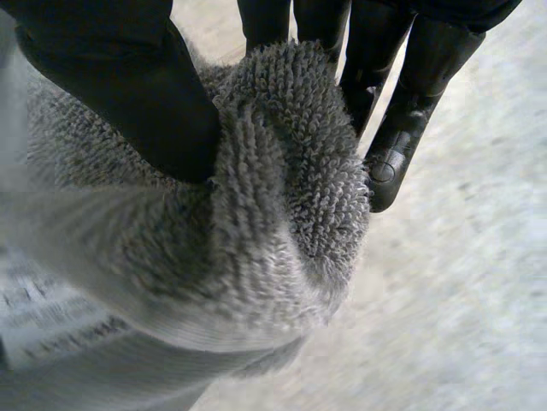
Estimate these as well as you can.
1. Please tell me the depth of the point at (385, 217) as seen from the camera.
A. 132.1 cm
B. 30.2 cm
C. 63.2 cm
C
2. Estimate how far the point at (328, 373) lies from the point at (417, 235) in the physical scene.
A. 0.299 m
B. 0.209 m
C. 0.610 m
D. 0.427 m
A
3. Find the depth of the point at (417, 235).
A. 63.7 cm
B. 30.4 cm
A
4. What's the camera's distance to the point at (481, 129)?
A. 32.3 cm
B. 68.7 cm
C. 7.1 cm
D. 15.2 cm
B
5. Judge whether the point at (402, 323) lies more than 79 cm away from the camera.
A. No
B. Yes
A
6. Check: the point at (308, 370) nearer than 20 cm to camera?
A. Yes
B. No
B
